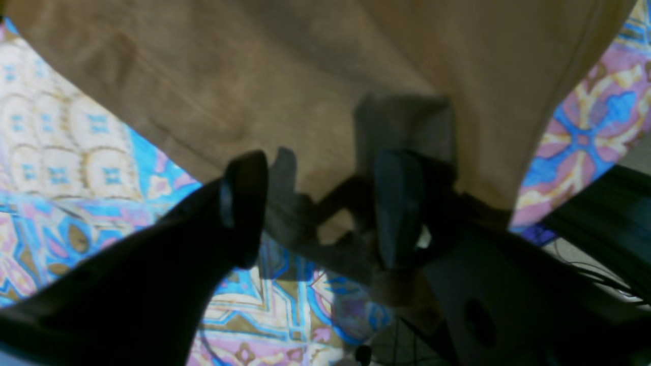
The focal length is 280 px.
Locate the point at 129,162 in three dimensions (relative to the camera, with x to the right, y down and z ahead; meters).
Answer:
(-0.112, -0.013, 0.153)

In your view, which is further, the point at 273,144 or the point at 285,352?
the point at 285,352

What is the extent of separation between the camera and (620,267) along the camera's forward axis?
0.18m

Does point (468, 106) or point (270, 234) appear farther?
point (270, 234)

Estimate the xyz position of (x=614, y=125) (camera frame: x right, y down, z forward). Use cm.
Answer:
(13.1, -2.8, 12.5)

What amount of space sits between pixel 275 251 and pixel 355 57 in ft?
0.37

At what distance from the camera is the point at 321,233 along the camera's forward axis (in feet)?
0.50

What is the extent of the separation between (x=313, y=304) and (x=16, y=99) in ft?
0.67

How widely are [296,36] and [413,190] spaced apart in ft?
0.30

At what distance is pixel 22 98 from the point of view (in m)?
0.15

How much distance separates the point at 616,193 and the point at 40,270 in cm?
41.3

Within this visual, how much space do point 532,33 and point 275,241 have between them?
0.16 meters

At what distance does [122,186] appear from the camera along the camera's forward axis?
0.16 m

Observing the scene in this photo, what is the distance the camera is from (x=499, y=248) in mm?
62

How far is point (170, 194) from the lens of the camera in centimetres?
15.6

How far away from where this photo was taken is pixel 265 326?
7.02 inches

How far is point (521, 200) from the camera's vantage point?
0.14 metres

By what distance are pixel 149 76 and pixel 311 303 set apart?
0.502 feet

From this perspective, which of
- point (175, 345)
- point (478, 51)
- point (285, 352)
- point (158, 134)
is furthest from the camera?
point (285, 352)

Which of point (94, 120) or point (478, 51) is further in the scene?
point (94, 120)

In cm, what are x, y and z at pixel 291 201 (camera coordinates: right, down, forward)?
(-2.1, 0.9, 14.9)

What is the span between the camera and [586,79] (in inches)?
4.79

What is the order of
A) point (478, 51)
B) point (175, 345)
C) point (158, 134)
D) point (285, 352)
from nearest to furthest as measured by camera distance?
point (175, 345)
point (478, 51)
point (158, 134)
point (285, 352)
